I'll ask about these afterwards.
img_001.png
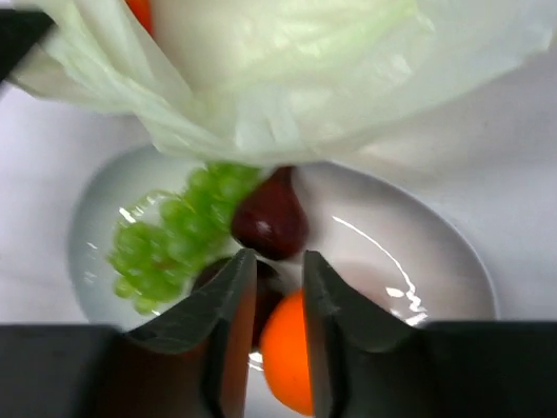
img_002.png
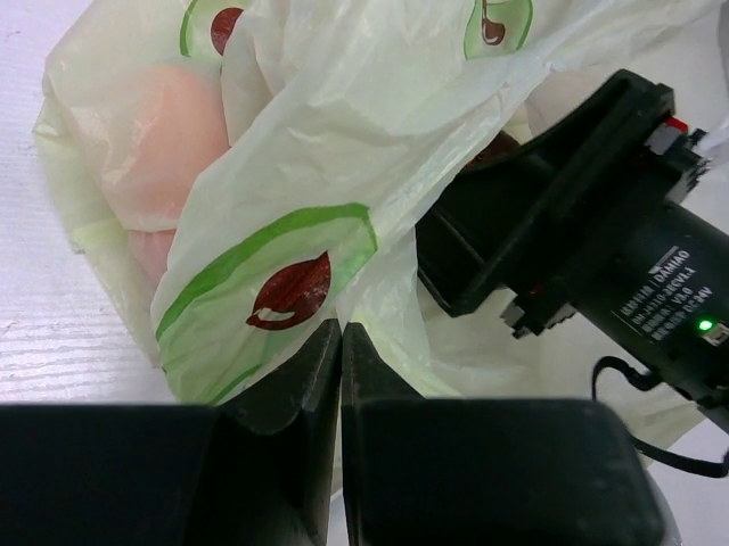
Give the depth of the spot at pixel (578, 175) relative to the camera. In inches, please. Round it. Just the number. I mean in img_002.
6
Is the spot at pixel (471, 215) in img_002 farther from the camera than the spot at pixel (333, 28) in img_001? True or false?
false
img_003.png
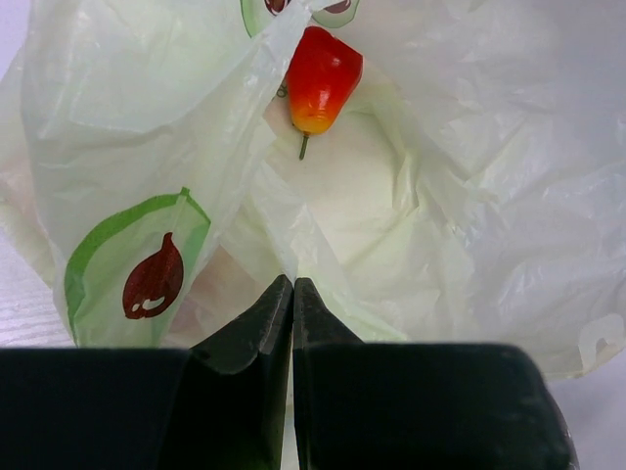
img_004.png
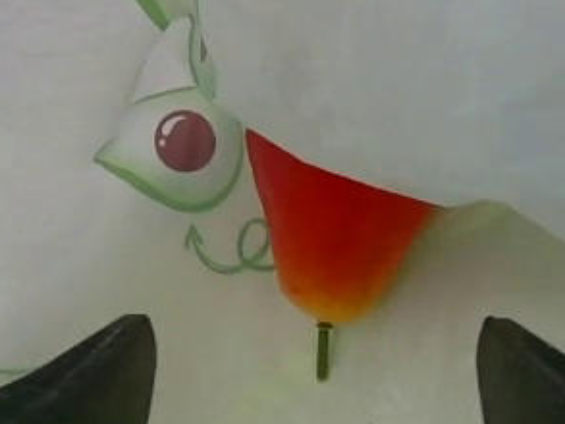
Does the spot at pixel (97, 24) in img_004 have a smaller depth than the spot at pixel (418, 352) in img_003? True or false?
false
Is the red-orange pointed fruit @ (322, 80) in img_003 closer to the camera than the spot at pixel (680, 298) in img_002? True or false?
false
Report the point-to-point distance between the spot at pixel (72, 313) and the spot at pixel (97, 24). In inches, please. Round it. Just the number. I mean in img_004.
5
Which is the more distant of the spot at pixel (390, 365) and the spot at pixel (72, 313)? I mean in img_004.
spot at pixel (72, 313)
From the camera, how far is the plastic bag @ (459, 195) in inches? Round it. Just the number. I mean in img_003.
13
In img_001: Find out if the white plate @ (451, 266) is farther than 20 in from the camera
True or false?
false
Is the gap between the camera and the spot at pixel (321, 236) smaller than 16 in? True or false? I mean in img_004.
true
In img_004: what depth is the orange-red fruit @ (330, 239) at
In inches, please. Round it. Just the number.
9
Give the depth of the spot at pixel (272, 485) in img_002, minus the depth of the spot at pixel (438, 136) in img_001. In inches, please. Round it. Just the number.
-9
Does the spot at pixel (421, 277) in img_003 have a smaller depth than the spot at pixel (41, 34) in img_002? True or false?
false
